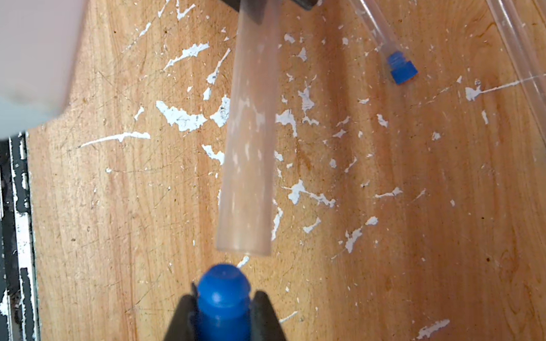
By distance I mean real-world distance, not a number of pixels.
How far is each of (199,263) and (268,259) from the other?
0.05m

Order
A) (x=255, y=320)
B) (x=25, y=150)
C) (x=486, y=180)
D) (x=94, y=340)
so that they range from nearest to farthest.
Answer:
(x=255, y=320) → (x=25, y=150) → (x=94, y=340) → (x=486, y=180)

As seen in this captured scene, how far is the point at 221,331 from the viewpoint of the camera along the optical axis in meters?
0.09

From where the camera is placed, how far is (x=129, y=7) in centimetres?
23.2

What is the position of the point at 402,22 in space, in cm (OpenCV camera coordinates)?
(10.1, -11.1, 27.7)

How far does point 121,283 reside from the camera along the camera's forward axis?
25.6 cm

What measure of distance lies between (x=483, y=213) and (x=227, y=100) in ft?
0.72

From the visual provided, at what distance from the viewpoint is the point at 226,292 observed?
90mm

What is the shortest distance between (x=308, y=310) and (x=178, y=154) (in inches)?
5.84

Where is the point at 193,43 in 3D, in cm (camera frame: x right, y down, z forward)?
(-6.0, -9.0, 24.5)

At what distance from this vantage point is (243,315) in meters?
0.09

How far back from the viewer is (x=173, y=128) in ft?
0.82

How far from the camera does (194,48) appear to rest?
9.67 inches

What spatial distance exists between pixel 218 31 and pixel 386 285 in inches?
8.80

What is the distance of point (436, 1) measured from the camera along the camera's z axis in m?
0.28

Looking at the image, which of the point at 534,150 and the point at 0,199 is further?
the point at 534,150

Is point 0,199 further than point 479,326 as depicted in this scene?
No

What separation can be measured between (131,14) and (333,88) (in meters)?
0.16

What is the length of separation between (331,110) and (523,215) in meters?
0.17

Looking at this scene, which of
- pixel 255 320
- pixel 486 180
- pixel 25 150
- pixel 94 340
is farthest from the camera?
pixel 486 180

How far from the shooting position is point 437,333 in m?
0.31

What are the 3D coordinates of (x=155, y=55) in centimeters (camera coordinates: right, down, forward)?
(-8.8, -8.1, 24.1)

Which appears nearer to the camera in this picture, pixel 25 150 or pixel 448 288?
pixel 25 150
